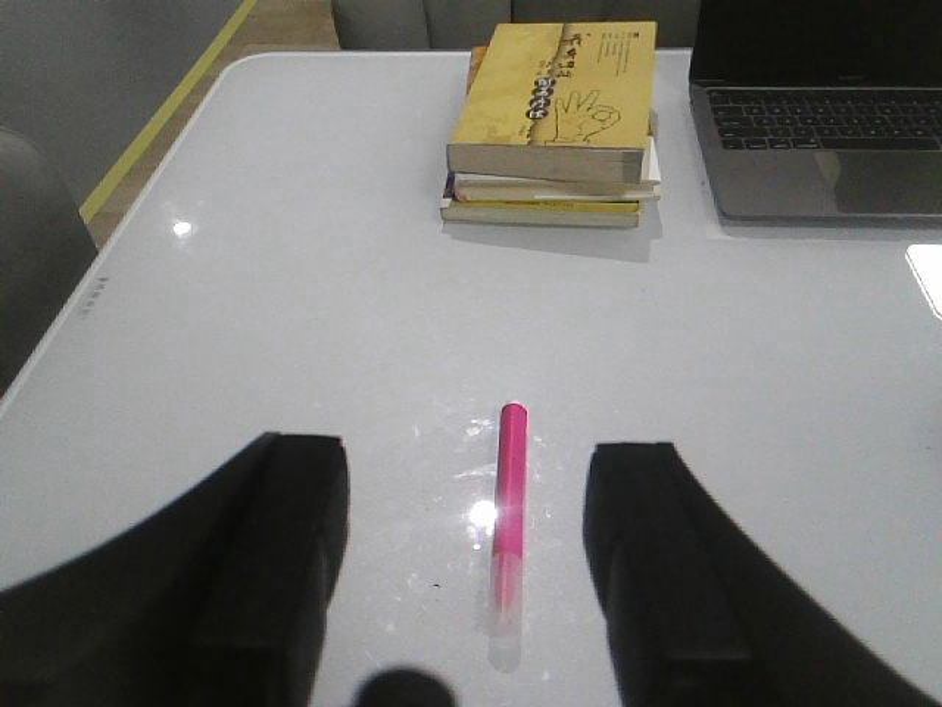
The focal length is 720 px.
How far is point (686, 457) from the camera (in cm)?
41.0
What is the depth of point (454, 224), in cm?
57.0
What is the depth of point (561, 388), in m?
0.45
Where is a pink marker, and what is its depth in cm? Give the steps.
Location: (511, 455)
Edge pixels: (505, 635), (513, 403)
Apparent size = √((513 - 505)² + (635 - 403)²) = 232 px
Actual size ≈ 12.5 cm
Depth = focal length · actual size / apparent size = 720 · 12.5 / 232 = 38.8 cm
